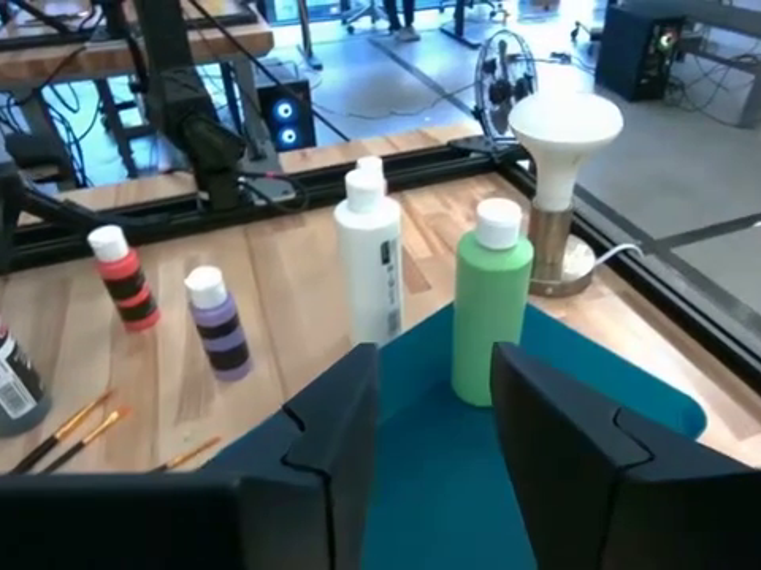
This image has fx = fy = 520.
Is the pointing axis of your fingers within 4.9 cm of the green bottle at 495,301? Nope.
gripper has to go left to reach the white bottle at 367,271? Yep.
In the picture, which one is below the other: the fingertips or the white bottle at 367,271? The fingertips.
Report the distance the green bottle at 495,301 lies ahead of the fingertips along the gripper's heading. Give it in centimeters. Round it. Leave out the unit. 21
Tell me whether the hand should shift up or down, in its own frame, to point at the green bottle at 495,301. down
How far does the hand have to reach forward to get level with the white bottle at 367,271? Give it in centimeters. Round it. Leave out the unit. 27
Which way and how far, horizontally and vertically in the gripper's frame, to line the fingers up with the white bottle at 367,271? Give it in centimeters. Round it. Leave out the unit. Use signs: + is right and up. (-3, -8)
